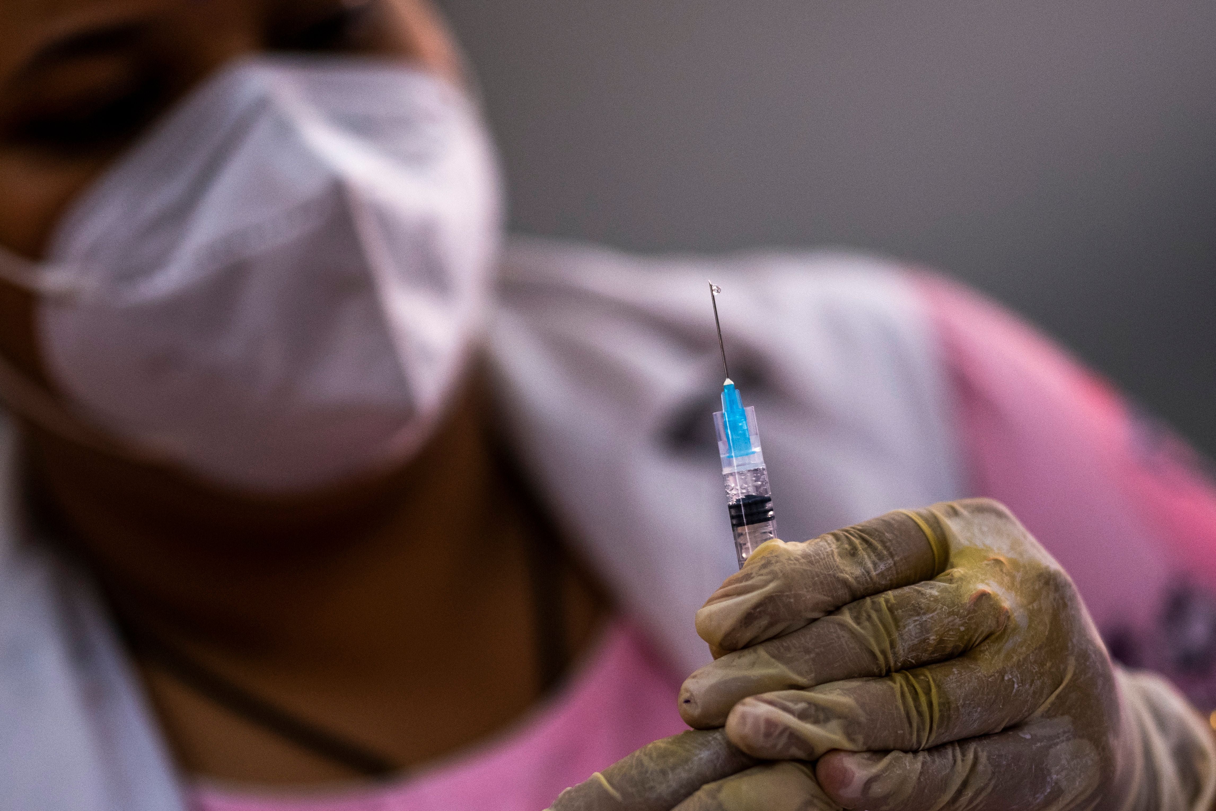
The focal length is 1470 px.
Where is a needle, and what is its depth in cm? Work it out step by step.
Pixel: (719, 325)
Edge pixels: (711, 282), (727, 382)
Span in the image = √((727 − 711)² + (382 − 282)²) = 101 px
True span ≈ 2.5 cm
Distance from the camera = focal length × true span / span in the image = 1470 × 2.5 / 101 = 36.4 cm
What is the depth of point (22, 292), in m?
0.551
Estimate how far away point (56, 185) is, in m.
0.550
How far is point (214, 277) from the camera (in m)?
0.537
